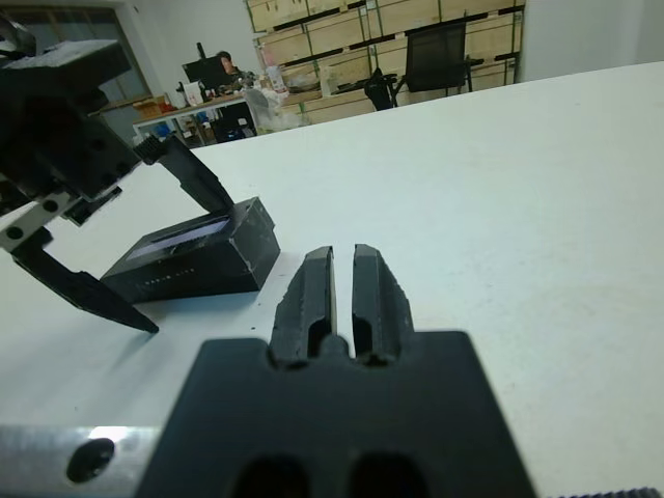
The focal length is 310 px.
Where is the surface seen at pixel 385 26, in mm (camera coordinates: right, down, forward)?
(310, -1745, 2226)

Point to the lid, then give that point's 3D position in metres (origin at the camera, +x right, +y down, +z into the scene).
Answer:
(178, 242), at (-0.117, -0.017, 0.220)

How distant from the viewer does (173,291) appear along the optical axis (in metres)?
0.226

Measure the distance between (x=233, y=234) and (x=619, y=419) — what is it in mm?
205

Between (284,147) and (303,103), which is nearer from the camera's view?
(284,147)

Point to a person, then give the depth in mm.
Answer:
[225,62], 3554 mm

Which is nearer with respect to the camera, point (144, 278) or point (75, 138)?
point (75, 138)

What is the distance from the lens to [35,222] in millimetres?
155

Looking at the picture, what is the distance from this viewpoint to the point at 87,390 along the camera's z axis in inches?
6.84

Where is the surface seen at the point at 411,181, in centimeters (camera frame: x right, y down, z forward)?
(7.1, -8.8, 31.7)

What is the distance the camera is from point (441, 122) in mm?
466

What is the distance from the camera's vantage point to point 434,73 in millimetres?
2050

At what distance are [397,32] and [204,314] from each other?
2.704m

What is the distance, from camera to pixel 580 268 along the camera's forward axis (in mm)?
172

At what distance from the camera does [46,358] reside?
0.674 feet

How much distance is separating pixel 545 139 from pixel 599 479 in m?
0.341

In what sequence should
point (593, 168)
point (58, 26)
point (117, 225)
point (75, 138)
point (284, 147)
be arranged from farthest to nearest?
point (58, 26)
point (284, 147)
point (117, 225)
point (593, 168)
point (75, 138)

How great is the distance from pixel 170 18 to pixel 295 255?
499.2 centimetres

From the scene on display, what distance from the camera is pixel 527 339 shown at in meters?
0.143
